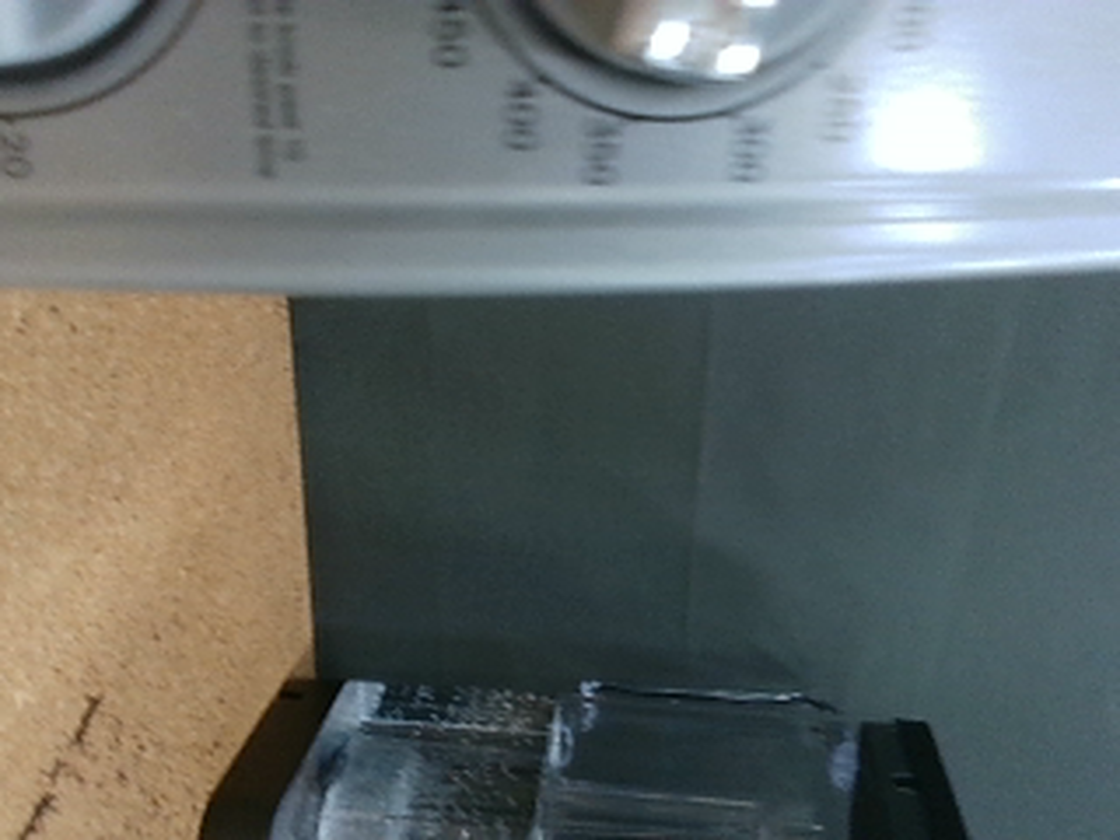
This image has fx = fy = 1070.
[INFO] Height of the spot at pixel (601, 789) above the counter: 16cm
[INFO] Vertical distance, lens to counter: 18cm
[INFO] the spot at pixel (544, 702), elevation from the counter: 12cm
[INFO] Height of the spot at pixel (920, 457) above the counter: 29cm
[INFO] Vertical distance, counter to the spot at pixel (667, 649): 18cm
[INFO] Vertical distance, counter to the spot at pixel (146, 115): 13cm
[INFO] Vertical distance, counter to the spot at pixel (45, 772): 0cm
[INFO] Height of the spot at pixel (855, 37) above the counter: 19cm
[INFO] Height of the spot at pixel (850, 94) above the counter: 19cm
